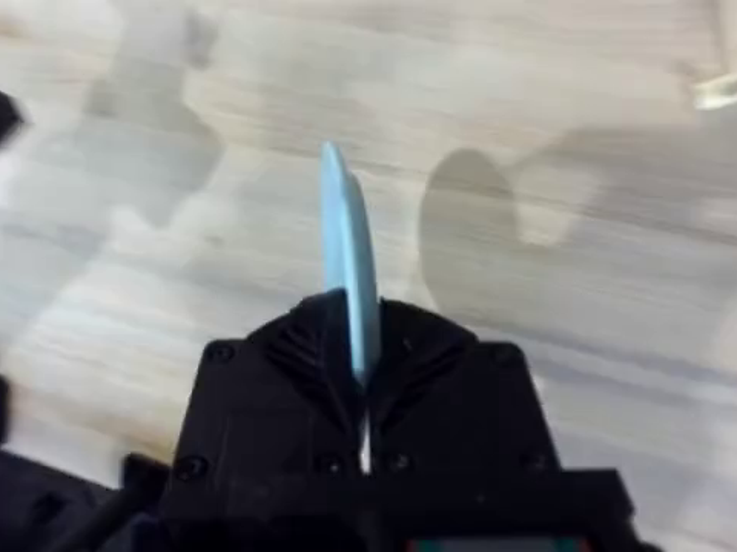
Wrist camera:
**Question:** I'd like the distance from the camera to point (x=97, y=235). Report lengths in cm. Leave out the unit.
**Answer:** 45.2

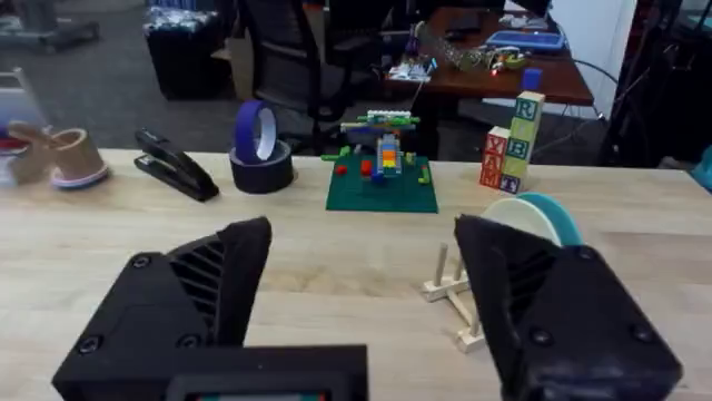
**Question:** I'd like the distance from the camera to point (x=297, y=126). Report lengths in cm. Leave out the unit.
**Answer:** 253.4

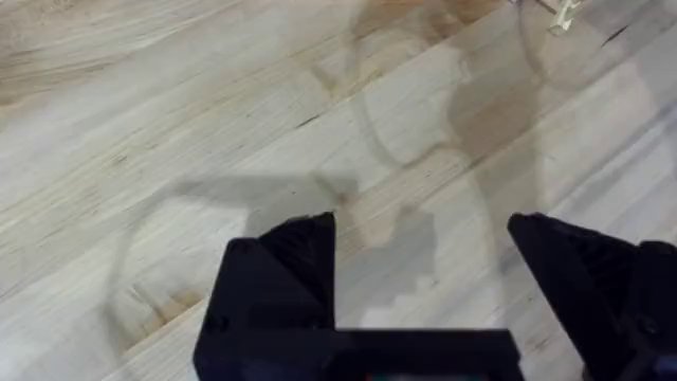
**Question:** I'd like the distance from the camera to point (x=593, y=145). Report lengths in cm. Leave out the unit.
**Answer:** 45.7

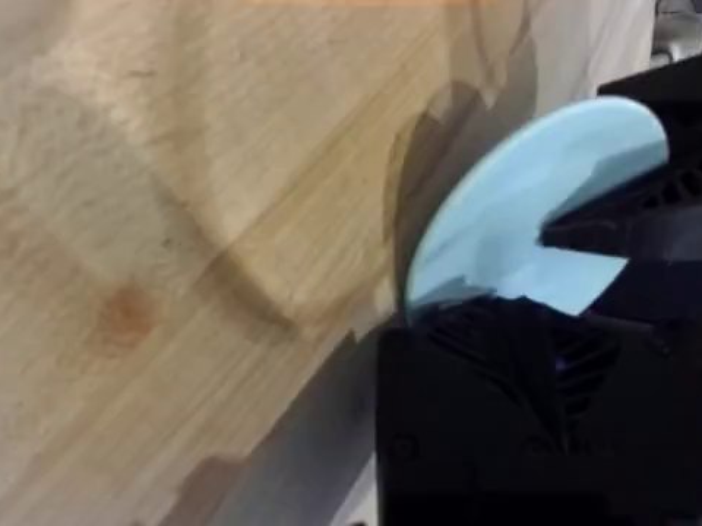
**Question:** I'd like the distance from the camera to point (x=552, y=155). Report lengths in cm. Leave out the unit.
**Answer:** 17.0

